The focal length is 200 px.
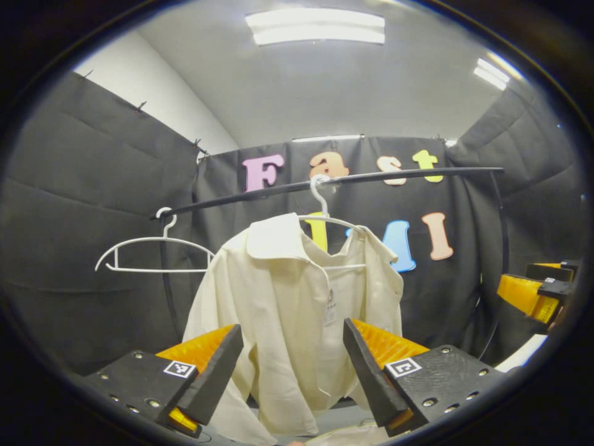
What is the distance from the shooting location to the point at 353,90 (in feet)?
6.22

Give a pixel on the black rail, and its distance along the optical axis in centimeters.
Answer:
(390, 174), 38.8 centimeters

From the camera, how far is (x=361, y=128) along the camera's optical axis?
2.55m

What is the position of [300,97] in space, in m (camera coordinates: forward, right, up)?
(2.138, 0.059, 1.891)

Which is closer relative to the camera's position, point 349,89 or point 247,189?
point 247,189

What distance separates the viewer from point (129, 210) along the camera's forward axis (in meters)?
0.71

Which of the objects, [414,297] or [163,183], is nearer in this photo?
[414,297]

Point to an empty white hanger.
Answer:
(155, 250)

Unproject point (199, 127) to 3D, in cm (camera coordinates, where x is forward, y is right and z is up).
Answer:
(206.7, -125.2, 140.9)

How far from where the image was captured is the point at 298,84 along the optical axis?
6.284 ft

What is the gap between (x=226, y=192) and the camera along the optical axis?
1.29 meters

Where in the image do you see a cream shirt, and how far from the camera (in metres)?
(291,316), 0.297 metres

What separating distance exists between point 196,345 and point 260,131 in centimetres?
330.6

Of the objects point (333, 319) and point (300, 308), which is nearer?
point (300, 308)

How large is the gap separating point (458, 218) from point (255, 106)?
2800 millimetres

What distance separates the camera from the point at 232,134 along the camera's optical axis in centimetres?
291.2

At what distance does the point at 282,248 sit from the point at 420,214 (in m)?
0.91

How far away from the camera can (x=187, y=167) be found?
1.25 meters

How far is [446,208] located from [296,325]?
1.00m

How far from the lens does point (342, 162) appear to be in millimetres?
1195
